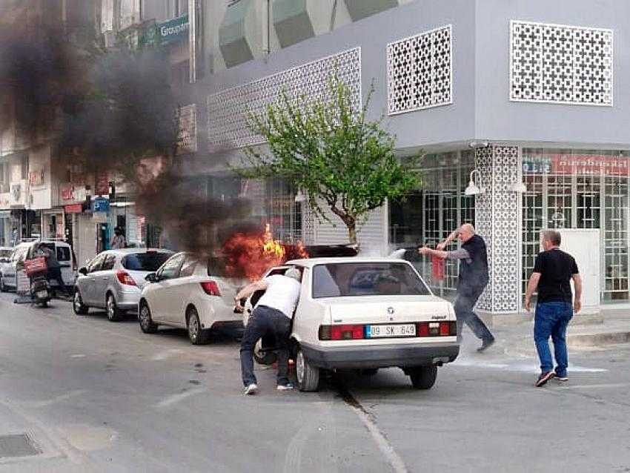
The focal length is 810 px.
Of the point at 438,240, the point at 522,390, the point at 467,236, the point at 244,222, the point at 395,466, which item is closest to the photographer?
the point at 395,466

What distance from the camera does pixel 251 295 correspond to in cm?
962

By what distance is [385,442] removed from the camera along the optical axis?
21.2ft

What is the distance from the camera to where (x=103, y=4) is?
1115cm

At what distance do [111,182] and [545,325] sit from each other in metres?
7.77

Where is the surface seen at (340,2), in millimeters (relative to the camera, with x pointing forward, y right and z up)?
(18156, 571, 5220)

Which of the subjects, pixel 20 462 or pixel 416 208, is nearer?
pixel 20 462

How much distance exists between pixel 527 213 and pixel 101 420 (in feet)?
33.8

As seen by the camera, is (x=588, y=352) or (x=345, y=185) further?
(x=345, y=185)

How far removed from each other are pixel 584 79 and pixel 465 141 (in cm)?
256

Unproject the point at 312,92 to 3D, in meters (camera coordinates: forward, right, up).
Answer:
(18.05, -0.06, 3.20)

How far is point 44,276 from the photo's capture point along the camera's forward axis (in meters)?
19.8

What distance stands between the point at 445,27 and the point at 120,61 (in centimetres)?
612

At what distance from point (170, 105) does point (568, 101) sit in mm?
7209

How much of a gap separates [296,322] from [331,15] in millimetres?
11423

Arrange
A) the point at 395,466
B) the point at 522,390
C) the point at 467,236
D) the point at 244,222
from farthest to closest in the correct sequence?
the point at 244,222 → the point at 467,236 → the point at 522,390 → the point at 395,466

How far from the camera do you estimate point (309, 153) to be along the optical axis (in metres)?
15.0

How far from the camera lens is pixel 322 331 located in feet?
26.3

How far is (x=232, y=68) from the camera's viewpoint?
15898 mm

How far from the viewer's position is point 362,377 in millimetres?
9547

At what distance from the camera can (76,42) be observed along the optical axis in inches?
438

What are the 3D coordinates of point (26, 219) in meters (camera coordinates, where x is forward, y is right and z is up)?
(44.72, -15.87, 0.96)

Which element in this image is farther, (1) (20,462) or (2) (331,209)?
(2) (331,209)
